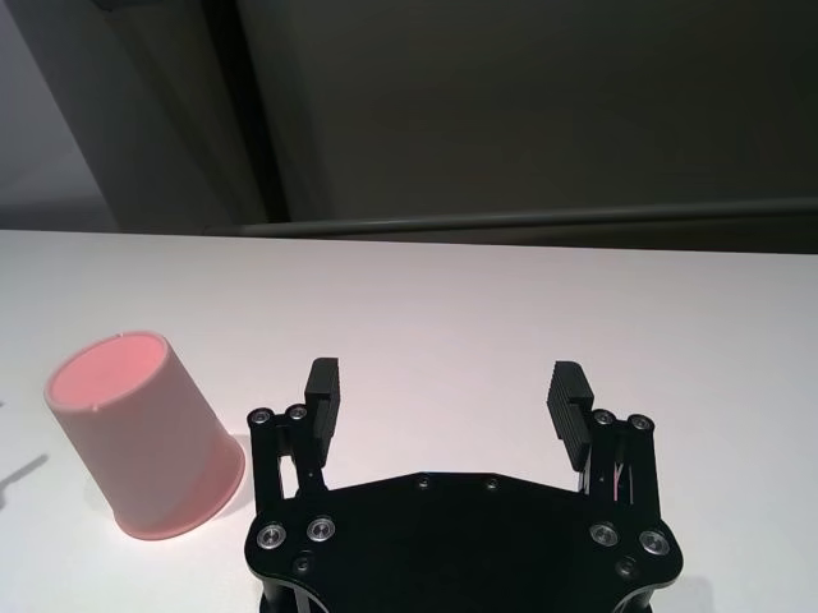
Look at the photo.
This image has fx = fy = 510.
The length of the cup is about 99mm.
